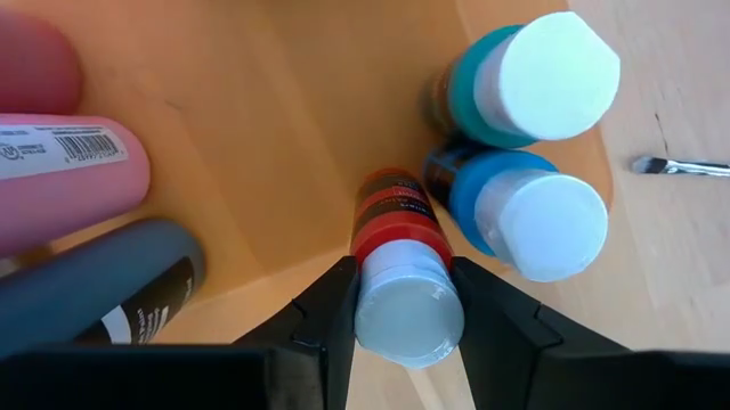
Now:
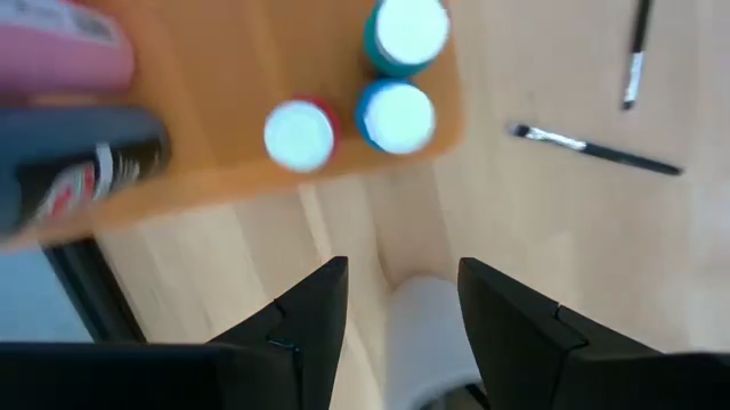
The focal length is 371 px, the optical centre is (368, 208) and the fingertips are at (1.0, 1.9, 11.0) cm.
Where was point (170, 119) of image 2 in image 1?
[201, 227]
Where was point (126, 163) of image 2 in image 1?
[149, 318]
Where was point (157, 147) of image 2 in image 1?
[189, 270]
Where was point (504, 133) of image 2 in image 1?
[627, 172]
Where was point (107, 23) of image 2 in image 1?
[107, 131]
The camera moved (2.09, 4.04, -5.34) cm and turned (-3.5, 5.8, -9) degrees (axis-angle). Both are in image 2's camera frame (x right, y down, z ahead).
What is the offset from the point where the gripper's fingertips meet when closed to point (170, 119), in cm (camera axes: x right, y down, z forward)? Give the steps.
In image 1: (201, 227)
Lens distortion: small
Corrected for the turn = (201, 227) rotated by (3.5, -5.8, 9) degrees = (154, 174)
Parallax in y = 174 − 119 = 55 px
Pixels from centre = 174 − 208 = -34 px
Depth = (focal length × move down − pixels from centre × move ahead) ÷ parallax = (371 × 4.04 − (-34) × (-5.34)) ÷ 55 = (1498.84 − 181.56) ÷ 55 = 1317.28 ÷ 55 = 24.0 cm
Right of the camera ≈ -12.9 cm
Down from the camera ≈ -5.9 cm
From the fingertips = (right, down, depth) − fingertips = (-12.9, -5.9, 24.0) − (1.0, 1.9, 11.0) = (-13.9, -7.8, 13.0) cm
Is that point where the fingertips would close? no
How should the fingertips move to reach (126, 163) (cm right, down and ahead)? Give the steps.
In image 1: (149, 318)
Lens distortion: small
Corrected for the turn = (149, 318) rotated by (3.5, -5.8, 9) degrees = (85, 260)
Parallax in y = 260 − 163 = 97 px
Pixels from centre = 260 − 208 = 52 px
Depth = (focal length × move down − pixels from centre × move ahead) ÷ parallax = (371 × 4.04 − 52 × (-5.34)) ÷ 97 = (1498.84 − (-277.68)) ÷ 97 = 1776.52 ÷ 97 = 18.3 cm
Right of the camera ≈ -12.1 cm
Down from the camera ≈ -2.3 cm
From the fingertips = (right, down, depth) − fingertips = (-12.1, -2.3, 18.3) − (1.0, 1.9, 11.0) = (-13.1, -4.2, 7.3) cm
Is that point where the fingertips would close? no
